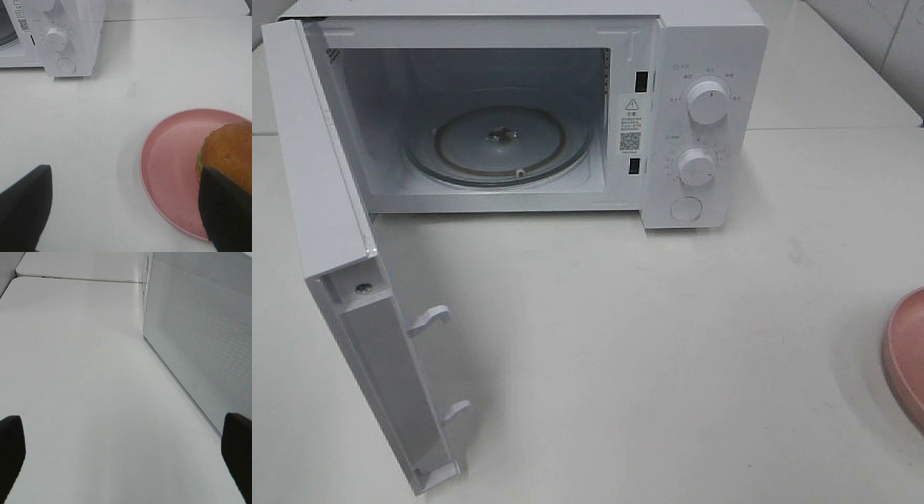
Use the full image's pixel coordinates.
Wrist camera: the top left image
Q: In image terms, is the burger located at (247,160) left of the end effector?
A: No
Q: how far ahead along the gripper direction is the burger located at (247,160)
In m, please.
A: 0.138 m
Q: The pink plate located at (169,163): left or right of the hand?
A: Right
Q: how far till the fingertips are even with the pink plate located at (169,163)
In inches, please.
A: 9.4 in
